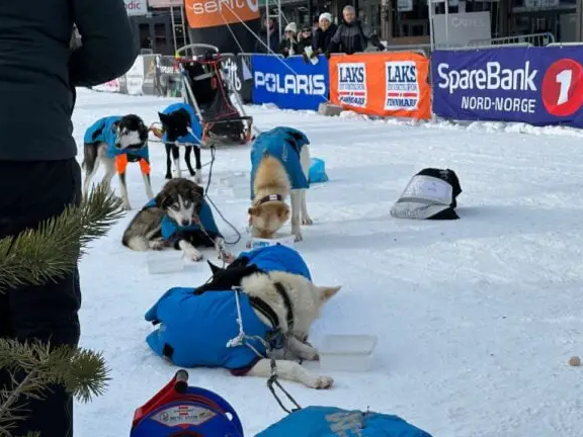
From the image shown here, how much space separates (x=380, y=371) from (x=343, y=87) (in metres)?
11.1

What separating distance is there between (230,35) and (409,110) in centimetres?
699

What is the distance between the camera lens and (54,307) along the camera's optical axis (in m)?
1.93

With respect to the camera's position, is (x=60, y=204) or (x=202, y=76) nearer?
(x=60, y=204)

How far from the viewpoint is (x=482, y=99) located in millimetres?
11568

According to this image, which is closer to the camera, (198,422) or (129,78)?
(198,422)

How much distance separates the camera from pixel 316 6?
25.3 meters

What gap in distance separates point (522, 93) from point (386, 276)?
266 inches

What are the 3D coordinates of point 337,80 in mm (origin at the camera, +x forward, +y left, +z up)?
(14349, -815, 2447)

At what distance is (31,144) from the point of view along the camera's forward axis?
6.14 ft

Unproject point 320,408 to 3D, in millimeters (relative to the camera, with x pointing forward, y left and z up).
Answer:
(2121, -75, -497)

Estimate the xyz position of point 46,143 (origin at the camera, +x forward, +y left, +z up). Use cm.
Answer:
(190, 58, 18)

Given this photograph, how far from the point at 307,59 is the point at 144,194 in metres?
7.64

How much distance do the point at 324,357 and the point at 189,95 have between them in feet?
25.7

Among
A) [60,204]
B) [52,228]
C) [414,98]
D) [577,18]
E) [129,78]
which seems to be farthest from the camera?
[129,78]

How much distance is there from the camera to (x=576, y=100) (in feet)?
33.7

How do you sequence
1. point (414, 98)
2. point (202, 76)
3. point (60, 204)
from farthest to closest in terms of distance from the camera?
point (414, 98) → point (202, 76) → point (60, 204)

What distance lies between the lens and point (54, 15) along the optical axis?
1904 millimetres

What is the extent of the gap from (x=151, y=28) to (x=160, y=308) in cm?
3273

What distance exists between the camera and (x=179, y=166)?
884cm

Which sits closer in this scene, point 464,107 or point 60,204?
point 60,204

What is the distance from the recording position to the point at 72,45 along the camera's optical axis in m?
2.03

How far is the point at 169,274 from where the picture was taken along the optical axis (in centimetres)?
516
